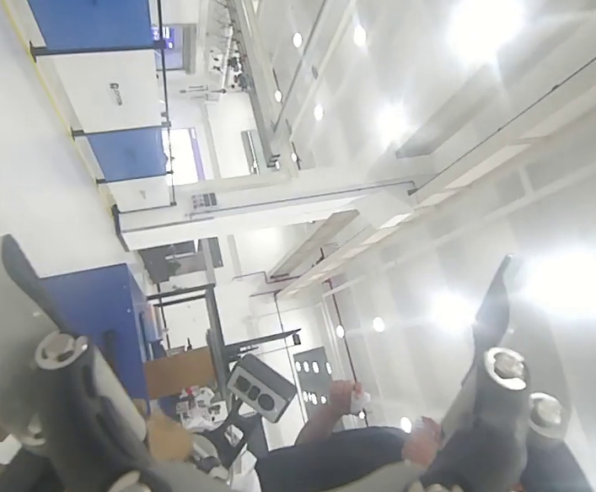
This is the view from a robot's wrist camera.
how far away is point x=493, y=44 from the camera in this shot
In m, please. Just the number.
Answer: 4.67
how far away is point x=304, y=56 from the camera in this shot
In m, please. Just the number.
Answer: 6.07
how far away is point x=174, y=2 from the camera in this shot
In m, please. Just the number.
Answer: 6.27
